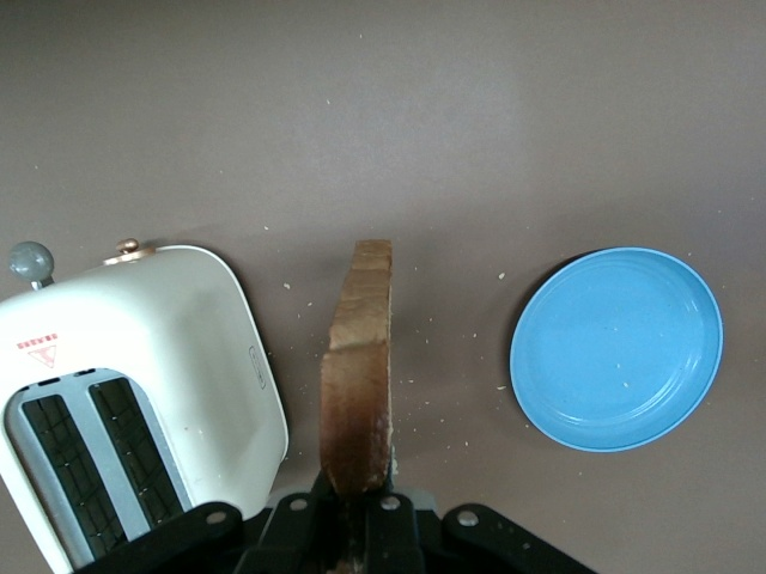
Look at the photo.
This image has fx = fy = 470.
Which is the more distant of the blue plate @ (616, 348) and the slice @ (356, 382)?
the blue plate
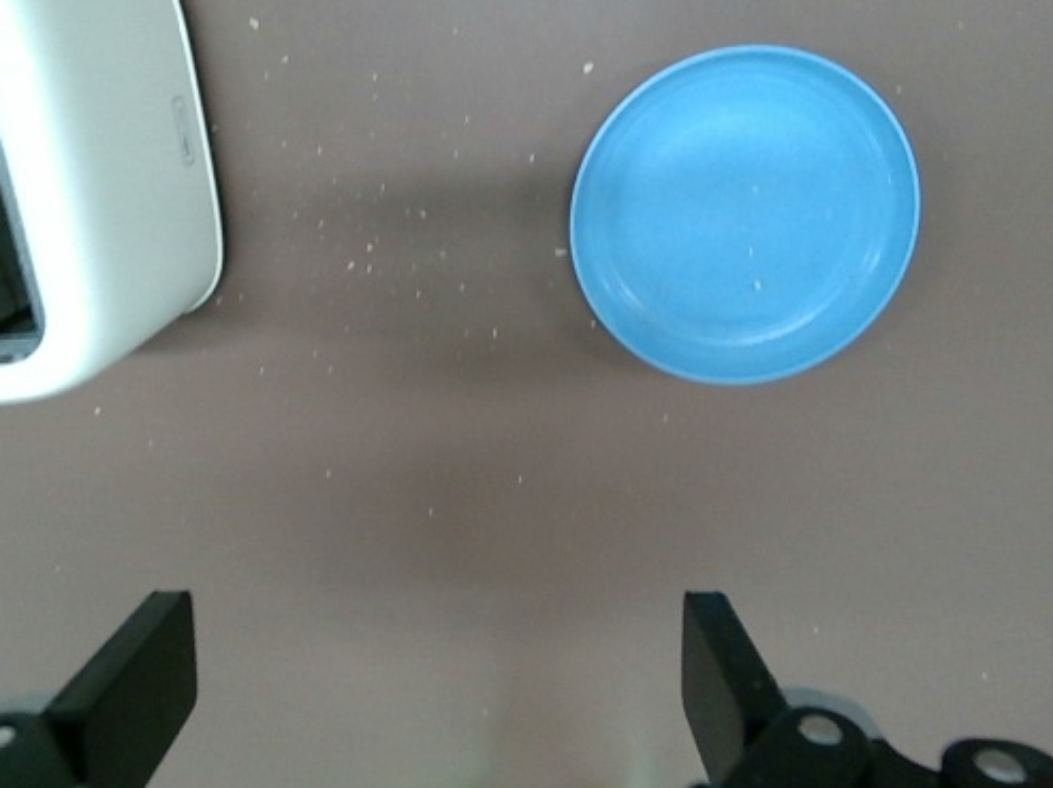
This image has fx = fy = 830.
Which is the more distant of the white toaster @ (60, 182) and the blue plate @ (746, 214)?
the blue plate
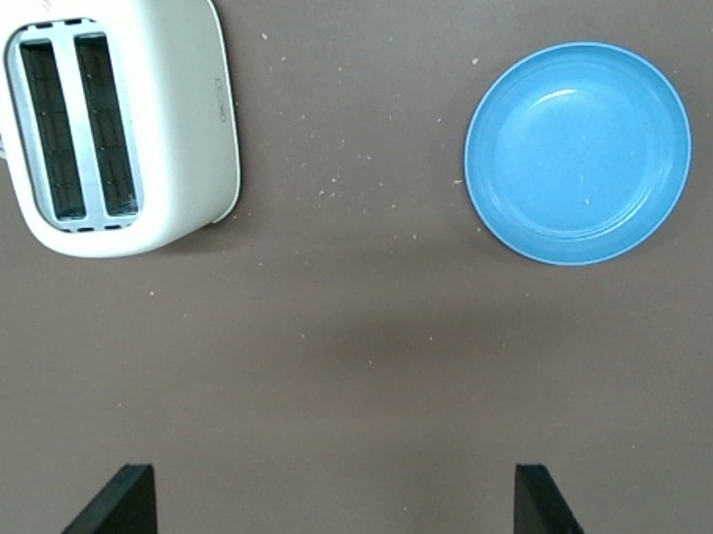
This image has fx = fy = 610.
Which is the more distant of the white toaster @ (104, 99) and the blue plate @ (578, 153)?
the blue plate
